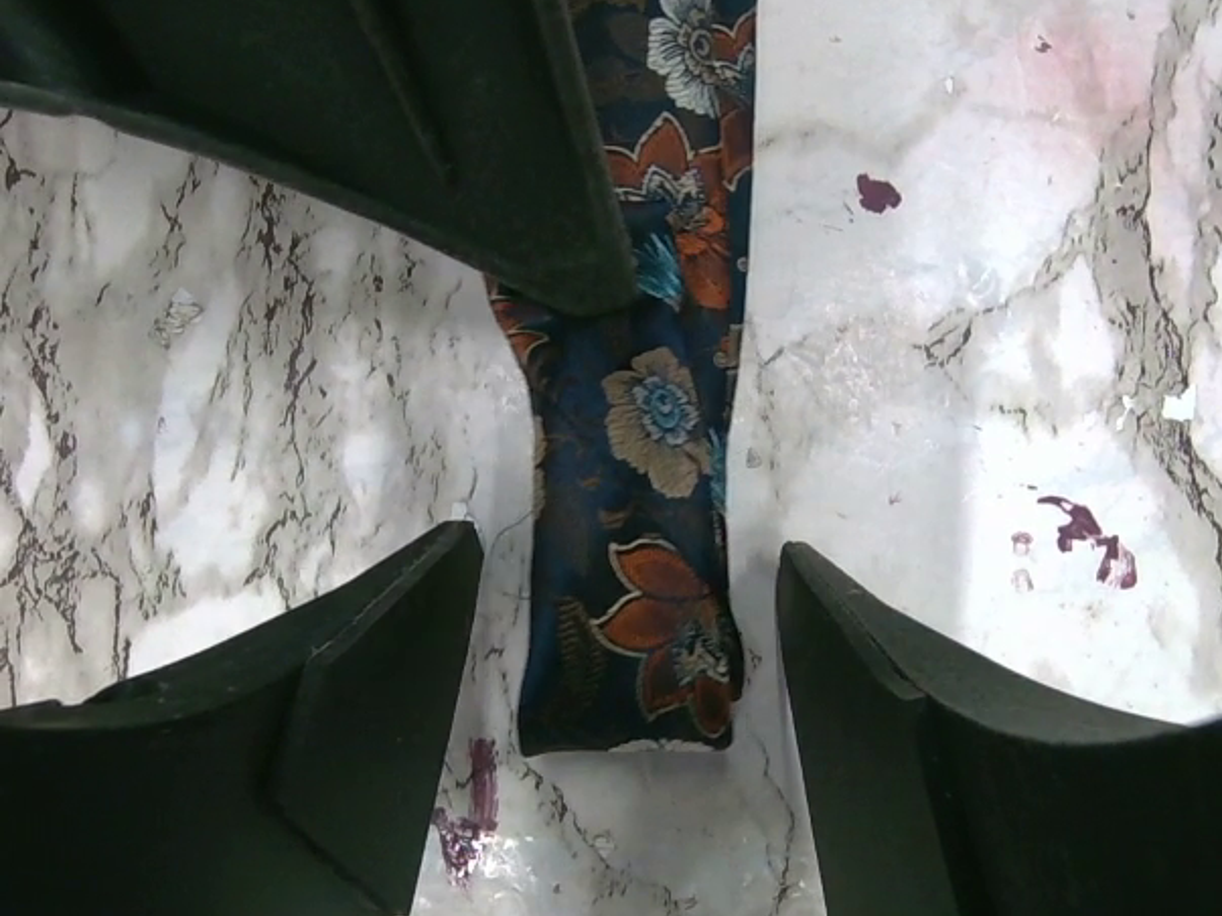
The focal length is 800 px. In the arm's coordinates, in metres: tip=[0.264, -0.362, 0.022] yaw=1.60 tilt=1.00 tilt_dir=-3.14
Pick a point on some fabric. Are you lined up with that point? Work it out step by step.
Fabric: at (637, 651)
Going straight down, the gripper lands at: (620, 563)
Error right in the picture: about 0.004 m
Error up in the picture: about -0.014 m
Picture right, in the arm's axes = (cos(yaw), sin(yaw)) = (cos(1.60), sin(1.60)) = (-0.029, 1.000)
Picture up, in the arm's axes = (-sin(yaw), cos(yaw)) = (-1.000, -0.029)
Move = error right * picture right + error up * picture up = 0.004 * (-0.029, 1.000) + (-0.014) * (-1.000, -0.029) = (0.014, 0.004) m
Goal = tip + move = (0.264, -0.362) + (0.014, 0.004) = (0.278, -0.358) m
Distance to move = sqrt(0.014^2 + 0.004^2) = 0.015 m
Lined up (within 0.02 m)? 0.015 < 0.02, so yes
